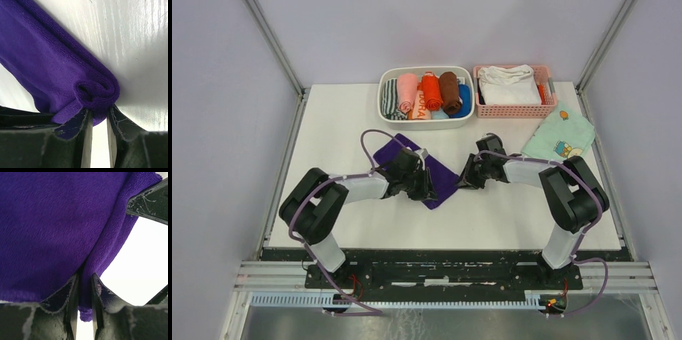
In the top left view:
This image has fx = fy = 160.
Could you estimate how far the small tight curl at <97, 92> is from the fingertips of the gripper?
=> 1.7 cm
